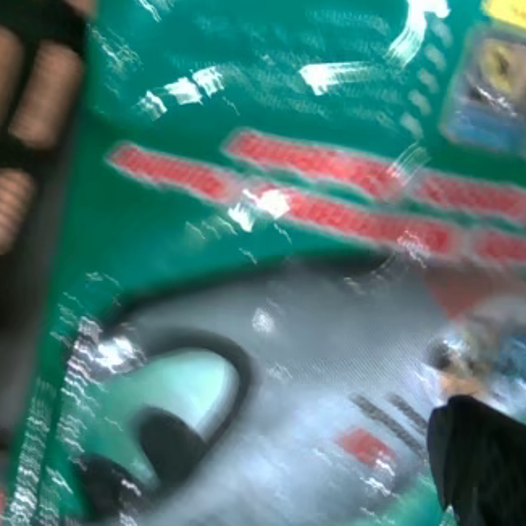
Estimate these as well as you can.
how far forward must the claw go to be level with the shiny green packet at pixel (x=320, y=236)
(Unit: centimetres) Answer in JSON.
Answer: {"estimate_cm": 2.7}
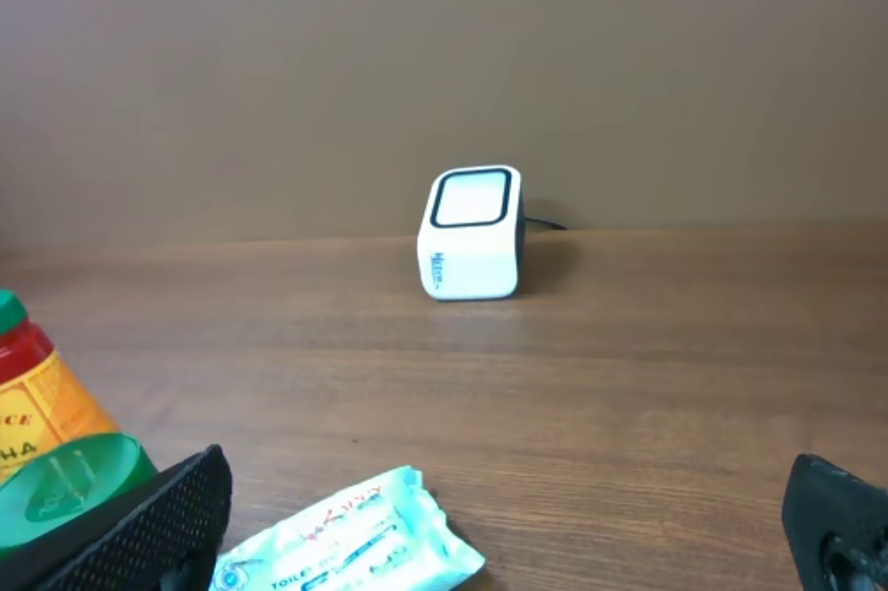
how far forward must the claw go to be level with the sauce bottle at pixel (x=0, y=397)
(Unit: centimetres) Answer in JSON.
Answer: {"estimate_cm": 14.9}
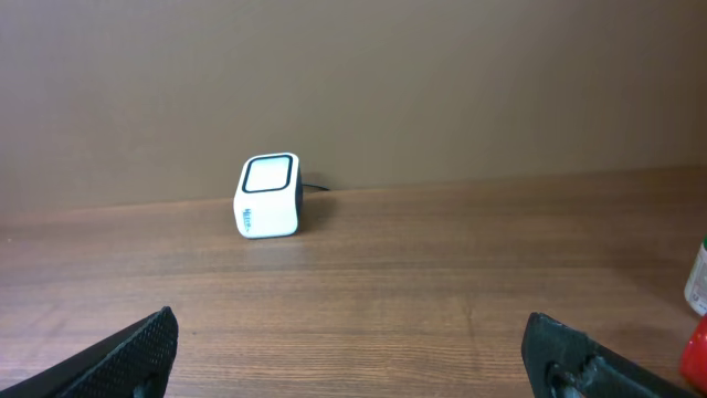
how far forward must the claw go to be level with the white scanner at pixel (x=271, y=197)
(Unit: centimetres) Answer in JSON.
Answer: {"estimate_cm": 38.3}
